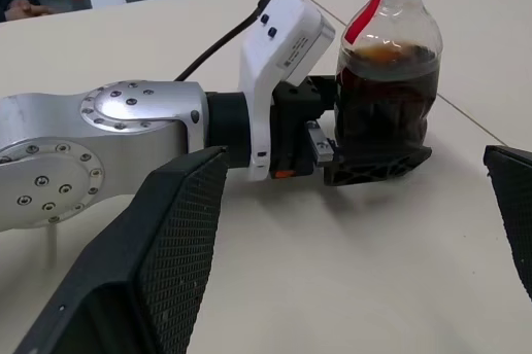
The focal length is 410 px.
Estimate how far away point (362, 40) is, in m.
0.24
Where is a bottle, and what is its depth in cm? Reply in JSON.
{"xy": [390, 54], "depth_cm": 23.4}
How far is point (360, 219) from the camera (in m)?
0.28
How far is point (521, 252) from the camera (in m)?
0.09
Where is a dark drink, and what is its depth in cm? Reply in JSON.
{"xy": [386, 81], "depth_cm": 23.8}
